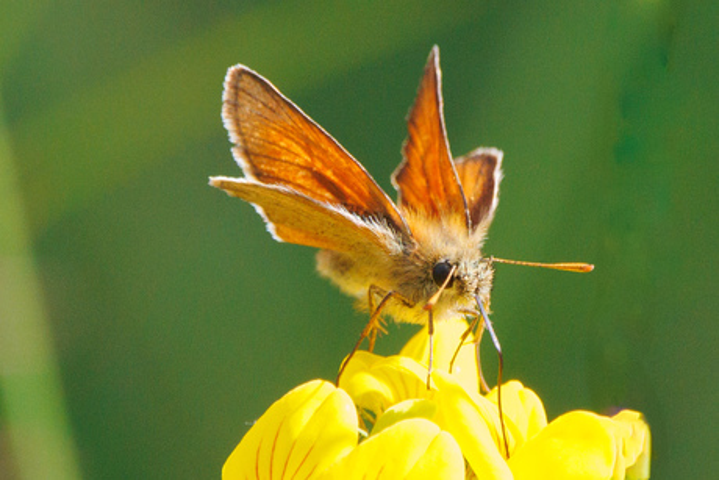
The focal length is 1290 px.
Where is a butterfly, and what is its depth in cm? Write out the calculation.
Location: (363, 216)
Edge pixels: (222, 113), (588, 269)
Apparent span = √((588 - 222)² + (269 - 113)²) = 398 px
True span ≈ 2.1 cm
Distance from the camera = focal length × true span / apparent span = 1290 × 2.1 / 398 = 6.8 cm
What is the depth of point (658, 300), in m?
0.068
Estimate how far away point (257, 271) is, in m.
0.079
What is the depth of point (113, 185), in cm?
7.8
